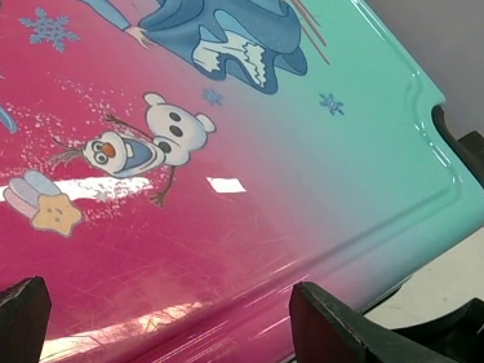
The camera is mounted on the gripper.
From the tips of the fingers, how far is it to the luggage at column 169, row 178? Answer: about 5.7 cm
